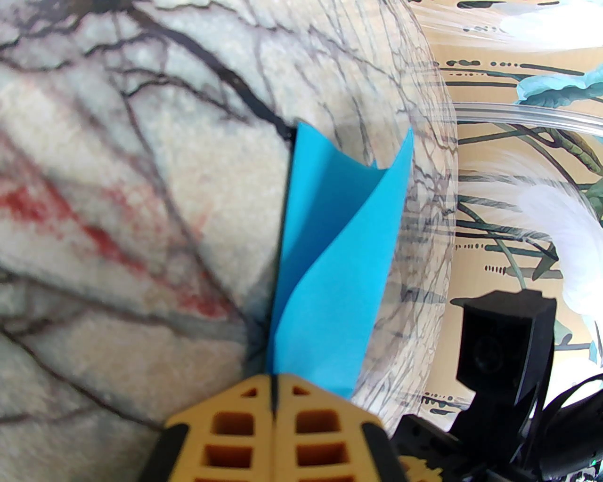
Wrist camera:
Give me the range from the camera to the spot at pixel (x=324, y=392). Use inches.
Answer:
2.9 in
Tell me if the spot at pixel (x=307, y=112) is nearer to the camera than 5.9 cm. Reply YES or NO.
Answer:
NO
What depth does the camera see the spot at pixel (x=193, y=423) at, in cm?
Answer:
6.0 cm
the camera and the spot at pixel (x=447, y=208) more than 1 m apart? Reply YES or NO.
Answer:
NO
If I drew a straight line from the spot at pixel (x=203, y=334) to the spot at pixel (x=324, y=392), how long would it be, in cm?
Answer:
3.5 cm
